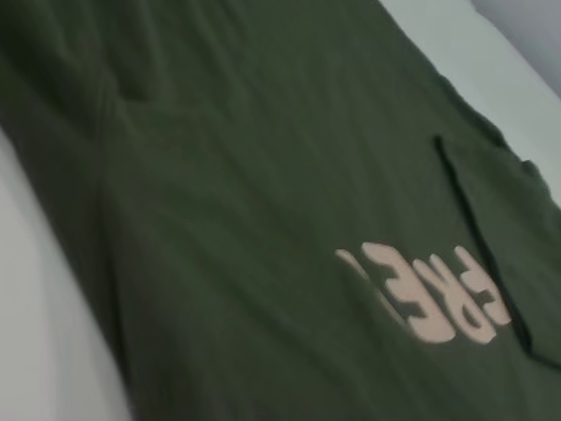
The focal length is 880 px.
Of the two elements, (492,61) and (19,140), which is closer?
(19,140)

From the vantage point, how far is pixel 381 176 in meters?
0.473

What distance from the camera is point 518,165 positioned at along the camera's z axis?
0.621 meters

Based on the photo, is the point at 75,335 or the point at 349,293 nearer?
the point at 75,335

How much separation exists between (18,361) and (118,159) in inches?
3.68

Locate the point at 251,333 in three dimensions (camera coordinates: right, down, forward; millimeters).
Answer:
(-10, 41, 290)

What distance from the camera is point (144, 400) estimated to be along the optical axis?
0.811 ft

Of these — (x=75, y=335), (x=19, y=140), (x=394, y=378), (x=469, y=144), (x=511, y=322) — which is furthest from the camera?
(x=469, y=144)

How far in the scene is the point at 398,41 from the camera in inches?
26.67

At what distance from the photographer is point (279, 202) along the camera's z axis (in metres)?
0.369

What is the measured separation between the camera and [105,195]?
0.285m

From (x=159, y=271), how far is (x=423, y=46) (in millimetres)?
504

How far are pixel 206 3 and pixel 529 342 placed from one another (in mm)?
241

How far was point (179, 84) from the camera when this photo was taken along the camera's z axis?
384 mm

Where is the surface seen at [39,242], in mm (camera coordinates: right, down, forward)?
(-72, 10, 260)

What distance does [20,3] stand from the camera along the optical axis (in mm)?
318

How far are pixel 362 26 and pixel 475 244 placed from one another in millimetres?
214

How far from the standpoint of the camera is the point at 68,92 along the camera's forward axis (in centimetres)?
30.2

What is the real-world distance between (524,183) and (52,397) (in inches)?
17.43

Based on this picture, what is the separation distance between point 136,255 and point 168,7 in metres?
0.189

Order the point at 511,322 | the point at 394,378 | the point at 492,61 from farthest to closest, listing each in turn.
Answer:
the point at 492,61, the point at 511,322, the point at 394,378

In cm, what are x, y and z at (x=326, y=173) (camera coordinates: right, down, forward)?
(2.2, -1.8, 42.6)

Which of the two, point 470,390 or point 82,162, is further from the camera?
point 470,390
